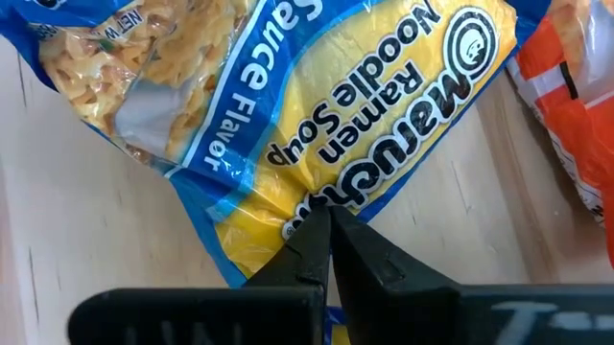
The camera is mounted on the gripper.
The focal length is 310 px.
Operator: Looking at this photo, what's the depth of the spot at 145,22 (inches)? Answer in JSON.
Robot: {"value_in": 3.2}
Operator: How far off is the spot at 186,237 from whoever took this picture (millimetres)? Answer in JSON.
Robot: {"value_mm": 104}
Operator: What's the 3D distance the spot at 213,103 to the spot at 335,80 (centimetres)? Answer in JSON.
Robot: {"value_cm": 3.1}
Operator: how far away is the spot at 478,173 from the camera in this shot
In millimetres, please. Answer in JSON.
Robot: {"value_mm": 109}
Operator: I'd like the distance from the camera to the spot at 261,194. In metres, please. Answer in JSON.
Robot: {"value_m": 0.083}
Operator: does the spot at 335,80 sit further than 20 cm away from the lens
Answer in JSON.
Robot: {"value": false}
